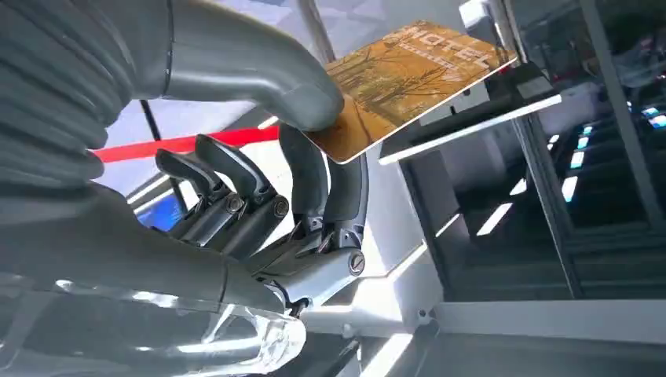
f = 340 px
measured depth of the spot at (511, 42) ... 1.176 metres
